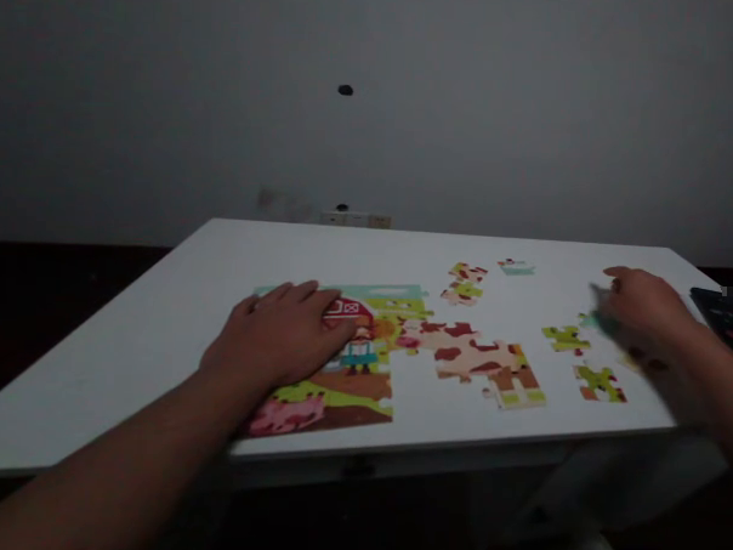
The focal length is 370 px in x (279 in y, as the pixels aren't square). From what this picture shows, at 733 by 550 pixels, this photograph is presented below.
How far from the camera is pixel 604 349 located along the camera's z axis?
1.418ft

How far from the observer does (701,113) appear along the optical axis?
109.8 centimetres

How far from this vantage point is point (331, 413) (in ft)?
1.278

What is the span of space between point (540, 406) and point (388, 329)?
19.5 cm

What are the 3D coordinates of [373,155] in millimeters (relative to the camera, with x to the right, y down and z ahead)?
(15, -568, 1335)

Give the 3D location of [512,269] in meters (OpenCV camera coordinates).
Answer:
(0.233, -0.006, 0.583)

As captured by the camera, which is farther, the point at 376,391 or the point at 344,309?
the point at 344,309

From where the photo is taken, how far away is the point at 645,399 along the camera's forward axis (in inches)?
14.69

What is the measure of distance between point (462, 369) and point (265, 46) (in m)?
1.283

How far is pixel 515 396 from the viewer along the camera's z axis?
15.25 inches

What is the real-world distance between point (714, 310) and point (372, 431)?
1.592 feet

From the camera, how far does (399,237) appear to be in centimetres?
67.4

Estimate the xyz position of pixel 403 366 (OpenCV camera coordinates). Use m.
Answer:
(0.043, 0.125, 0.428)

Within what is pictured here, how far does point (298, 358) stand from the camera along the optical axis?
15.83 inches

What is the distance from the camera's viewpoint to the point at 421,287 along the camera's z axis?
54.2cm

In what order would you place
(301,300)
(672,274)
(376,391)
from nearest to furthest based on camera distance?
(376,391) → (301,300) → (672,274)

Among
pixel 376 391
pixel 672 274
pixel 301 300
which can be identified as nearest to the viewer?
pixel 376 391

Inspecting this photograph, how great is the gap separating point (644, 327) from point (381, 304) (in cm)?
32.1

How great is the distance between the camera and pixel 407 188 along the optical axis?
55.82 inches

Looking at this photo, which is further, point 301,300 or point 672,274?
point 672,274

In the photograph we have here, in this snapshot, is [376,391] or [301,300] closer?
[376,391]

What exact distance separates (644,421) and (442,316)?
0.259m

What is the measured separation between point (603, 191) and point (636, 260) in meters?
1.176
